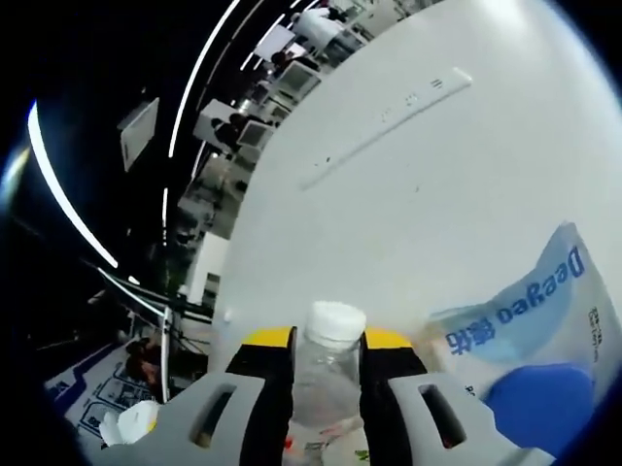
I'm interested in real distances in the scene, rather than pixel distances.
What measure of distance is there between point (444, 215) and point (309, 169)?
269 millimetres

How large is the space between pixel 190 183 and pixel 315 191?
515.0 centimetres

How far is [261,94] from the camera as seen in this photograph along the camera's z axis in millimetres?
2753

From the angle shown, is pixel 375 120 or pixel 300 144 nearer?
pixel 375 120

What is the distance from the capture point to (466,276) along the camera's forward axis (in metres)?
0.107

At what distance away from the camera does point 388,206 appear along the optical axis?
0.183 metres

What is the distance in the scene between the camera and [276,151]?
0.640 metres

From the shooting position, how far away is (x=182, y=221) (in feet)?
13.418

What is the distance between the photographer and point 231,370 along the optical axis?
63 mm

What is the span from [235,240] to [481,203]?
2.085ft

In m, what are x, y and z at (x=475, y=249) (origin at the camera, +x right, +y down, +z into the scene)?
(0.099, 0.008, 0.108)

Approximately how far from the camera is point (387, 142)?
0.216 meters

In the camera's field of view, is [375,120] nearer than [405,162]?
No

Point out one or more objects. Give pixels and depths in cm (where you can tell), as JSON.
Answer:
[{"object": "white cap", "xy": [336, 321], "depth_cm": 10.2}, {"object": "blue-printed tissue packet", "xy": [530, 311]}]

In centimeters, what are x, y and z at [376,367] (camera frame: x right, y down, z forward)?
(2.2, 5.3, 7.0)

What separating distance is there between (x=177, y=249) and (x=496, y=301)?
522.1 cm

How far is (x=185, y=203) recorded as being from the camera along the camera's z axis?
4.100m
